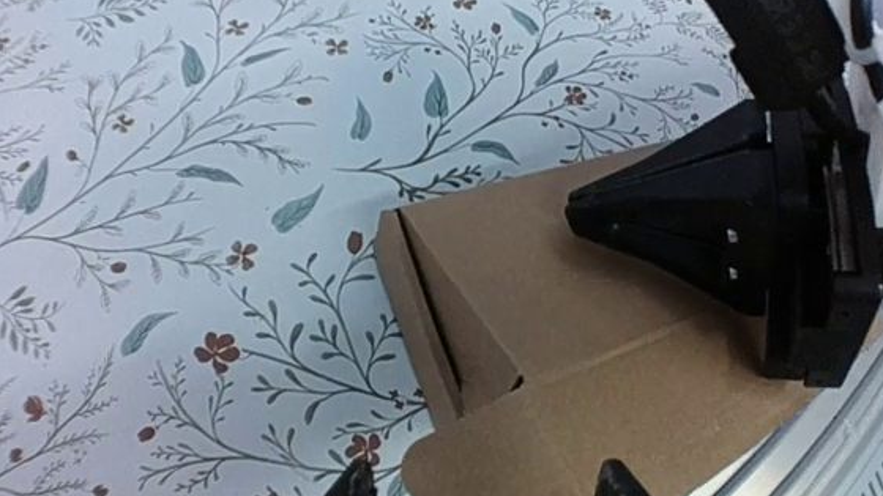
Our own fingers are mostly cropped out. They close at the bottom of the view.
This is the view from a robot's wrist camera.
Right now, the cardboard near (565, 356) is 0.066 meters from the gripper tips.
